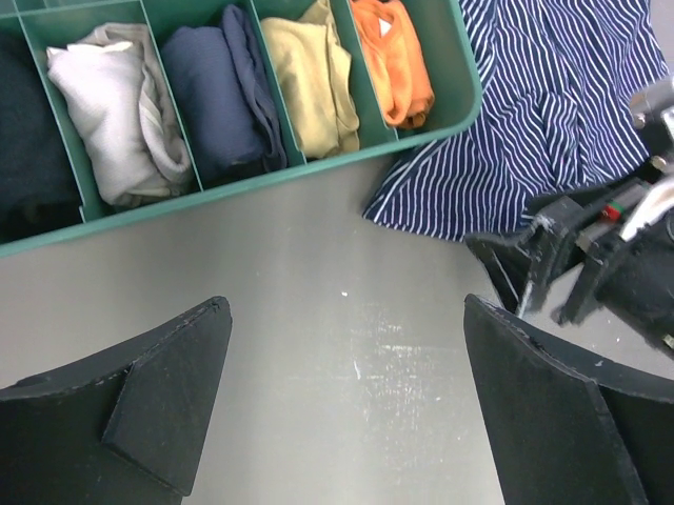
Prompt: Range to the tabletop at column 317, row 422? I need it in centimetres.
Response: 31.4 centimetres

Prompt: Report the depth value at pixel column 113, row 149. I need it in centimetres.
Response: 22.7 centimetres

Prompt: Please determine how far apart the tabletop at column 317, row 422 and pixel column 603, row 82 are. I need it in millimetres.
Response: 406 millimetres

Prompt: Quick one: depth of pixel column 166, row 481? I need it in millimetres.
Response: 99 millimetres

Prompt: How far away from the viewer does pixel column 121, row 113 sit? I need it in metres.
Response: 0.226 metres

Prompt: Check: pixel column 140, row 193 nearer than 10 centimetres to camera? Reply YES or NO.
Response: NO

